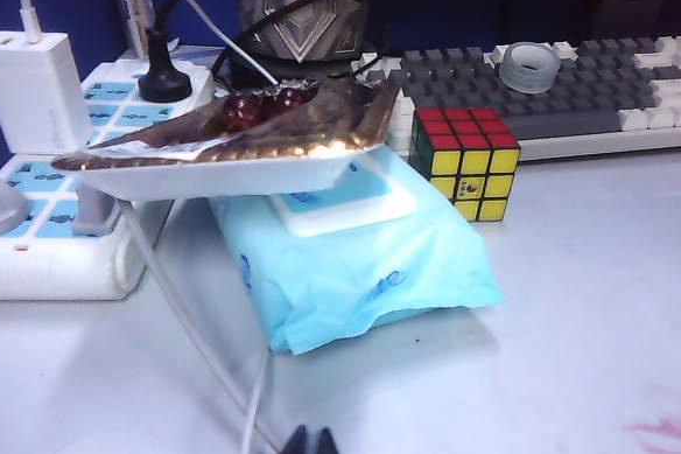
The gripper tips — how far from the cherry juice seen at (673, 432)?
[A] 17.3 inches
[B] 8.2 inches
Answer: B
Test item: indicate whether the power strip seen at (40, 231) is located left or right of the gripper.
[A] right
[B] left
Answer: B
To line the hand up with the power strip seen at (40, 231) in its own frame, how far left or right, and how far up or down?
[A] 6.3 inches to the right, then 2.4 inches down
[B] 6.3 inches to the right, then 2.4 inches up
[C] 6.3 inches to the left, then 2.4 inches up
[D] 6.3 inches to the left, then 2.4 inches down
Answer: D
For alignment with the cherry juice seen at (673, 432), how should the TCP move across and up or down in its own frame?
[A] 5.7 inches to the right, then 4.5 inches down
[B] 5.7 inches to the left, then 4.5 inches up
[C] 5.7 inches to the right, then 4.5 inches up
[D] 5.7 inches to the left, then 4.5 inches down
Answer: A
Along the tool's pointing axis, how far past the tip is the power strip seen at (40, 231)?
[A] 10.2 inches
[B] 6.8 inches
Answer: B
